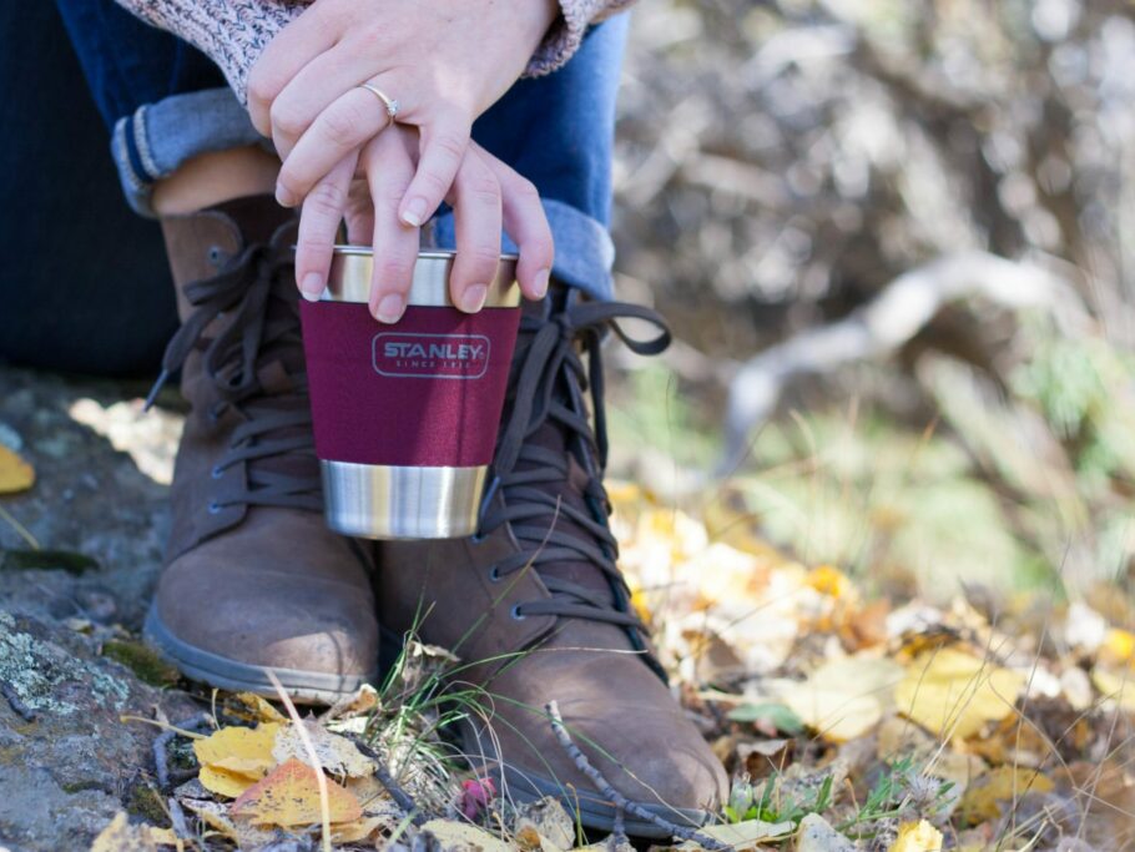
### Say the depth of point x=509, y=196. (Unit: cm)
Depth: 70.0cm.

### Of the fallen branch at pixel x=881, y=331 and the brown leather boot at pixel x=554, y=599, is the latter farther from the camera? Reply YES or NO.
NO.

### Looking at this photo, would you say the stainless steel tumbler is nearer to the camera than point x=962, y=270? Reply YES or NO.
YES.

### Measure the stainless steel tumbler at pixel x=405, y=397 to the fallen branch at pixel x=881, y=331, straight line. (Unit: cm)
About 136.6cm apart.

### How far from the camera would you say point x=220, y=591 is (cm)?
Its depth is about 77.8cm.

